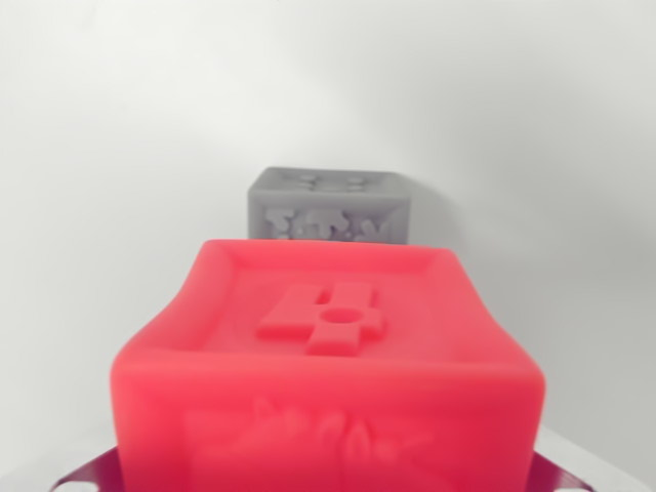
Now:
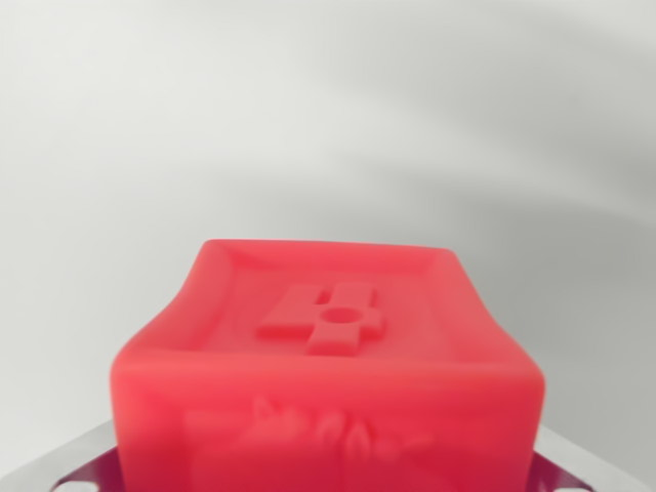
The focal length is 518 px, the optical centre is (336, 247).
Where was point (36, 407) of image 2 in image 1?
out of view
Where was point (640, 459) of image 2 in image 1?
out of view
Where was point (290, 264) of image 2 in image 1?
moved
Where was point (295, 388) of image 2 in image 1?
moved
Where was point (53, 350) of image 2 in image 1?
out of view
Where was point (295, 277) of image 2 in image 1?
moved
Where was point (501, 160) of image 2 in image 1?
out of view
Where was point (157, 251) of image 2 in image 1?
out of view
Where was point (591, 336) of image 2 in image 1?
out of view
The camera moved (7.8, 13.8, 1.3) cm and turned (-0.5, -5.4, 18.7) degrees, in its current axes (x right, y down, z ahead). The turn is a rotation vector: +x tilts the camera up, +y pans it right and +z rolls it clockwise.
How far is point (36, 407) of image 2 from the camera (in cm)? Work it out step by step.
In image 1: out of view, so can't triangulate
Depth by eye ~ 28.7 cm
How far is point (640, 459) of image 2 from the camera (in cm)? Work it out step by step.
In image 1: out of view, so can't triangulate
Depth by eye ~ 29.3 cm
